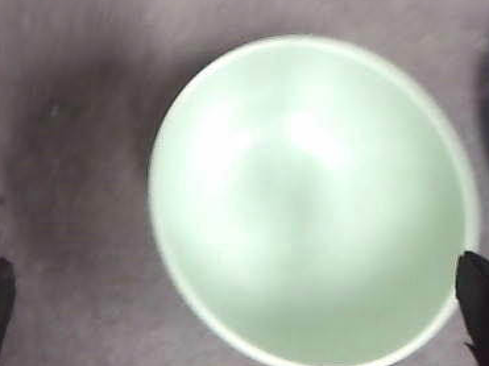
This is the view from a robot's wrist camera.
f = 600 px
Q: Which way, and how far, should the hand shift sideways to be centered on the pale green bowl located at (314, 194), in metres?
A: right: 0.037 m
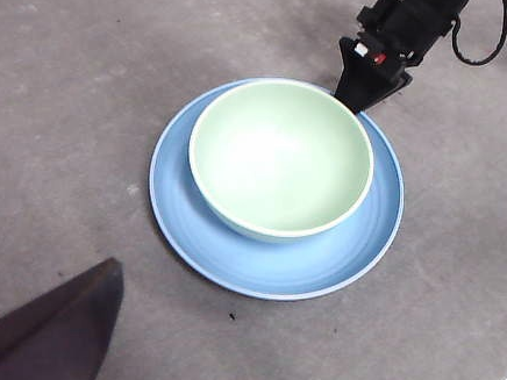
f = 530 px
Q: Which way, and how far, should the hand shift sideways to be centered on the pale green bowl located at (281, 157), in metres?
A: left: 0.034 m
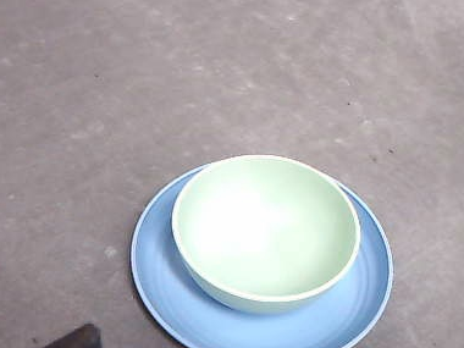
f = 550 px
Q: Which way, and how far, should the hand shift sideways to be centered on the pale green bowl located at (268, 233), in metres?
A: left: 0.035 m
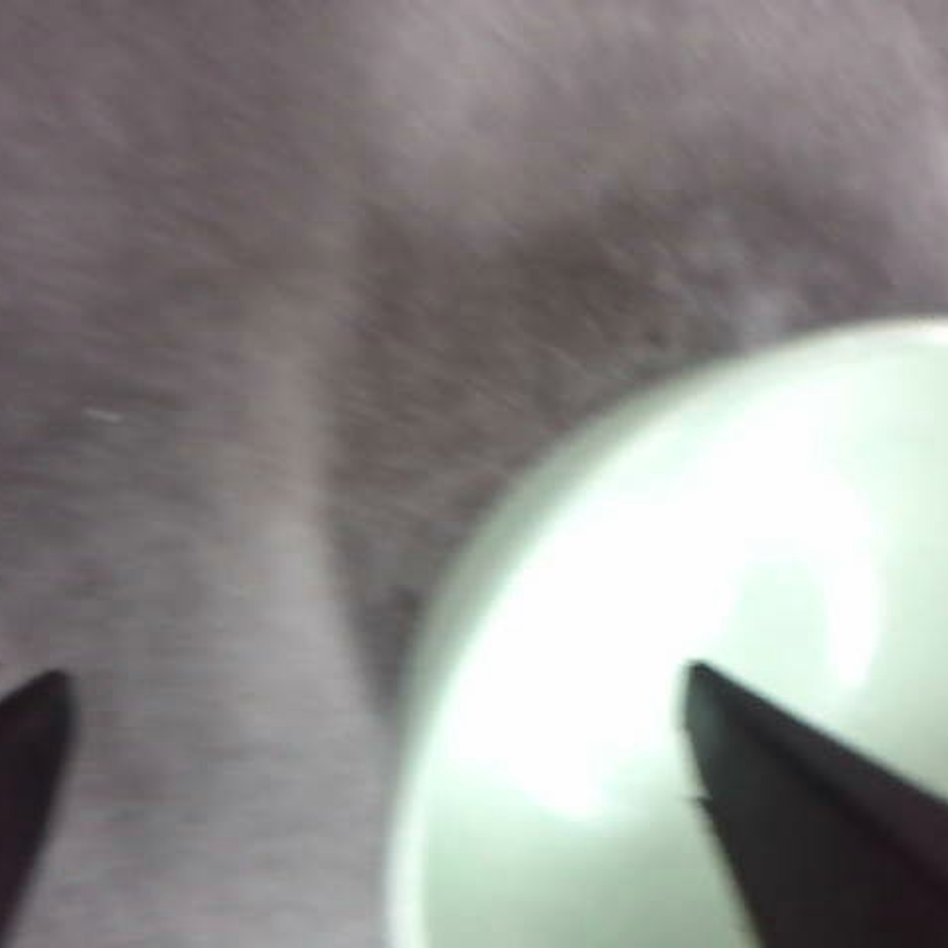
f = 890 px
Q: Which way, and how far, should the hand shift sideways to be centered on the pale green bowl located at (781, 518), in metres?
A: right: 0.075 m
